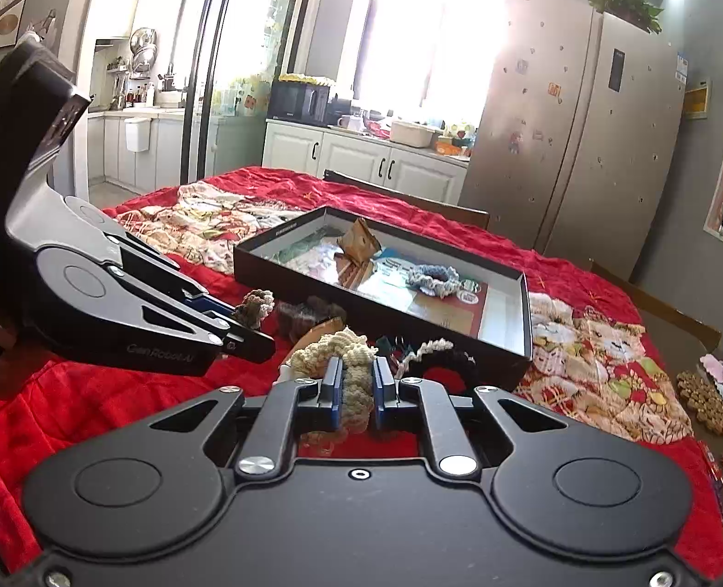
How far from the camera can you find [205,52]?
142.4 centimetres

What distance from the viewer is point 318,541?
4.0 cm

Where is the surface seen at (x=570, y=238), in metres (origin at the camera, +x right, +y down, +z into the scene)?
(0.920, -0.236, 1.296)

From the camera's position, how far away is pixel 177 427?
2.74 inches

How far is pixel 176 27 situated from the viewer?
2.448m

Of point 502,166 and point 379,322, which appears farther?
point 502,166

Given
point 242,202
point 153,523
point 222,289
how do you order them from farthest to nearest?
point 242,202, point 222,289, point 153,523

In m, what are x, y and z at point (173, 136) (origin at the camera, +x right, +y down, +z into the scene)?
(-1.457, -1.202, 2.162)

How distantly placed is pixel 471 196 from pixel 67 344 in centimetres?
153.6

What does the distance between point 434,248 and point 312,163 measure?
5.847ft

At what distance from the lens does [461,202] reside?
4.760 ft

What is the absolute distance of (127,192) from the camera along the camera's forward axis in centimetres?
259.5

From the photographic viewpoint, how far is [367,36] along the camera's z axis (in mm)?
1974

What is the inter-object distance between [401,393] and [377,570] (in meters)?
0.069

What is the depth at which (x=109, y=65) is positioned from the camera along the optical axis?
2433 millimetres

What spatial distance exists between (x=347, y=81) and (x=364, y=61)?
20.9 centimetres

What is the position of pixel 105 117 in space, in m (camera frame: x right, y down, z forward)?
(-2.663, -1.800, 2.463)

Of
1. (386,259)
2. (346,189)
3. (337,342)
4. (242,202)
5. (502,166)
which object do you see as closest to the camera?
(337,342)

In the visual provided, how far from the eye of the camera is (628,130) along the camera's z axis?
3.273 feet

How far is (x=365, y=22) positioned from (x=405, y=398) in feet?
8.817

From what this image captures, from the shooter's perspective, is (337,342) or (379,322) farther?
(379,322)

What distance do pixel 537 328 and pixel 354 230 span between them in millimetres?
271

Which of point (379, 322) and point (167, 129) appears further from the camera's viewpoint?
point (167, 129)
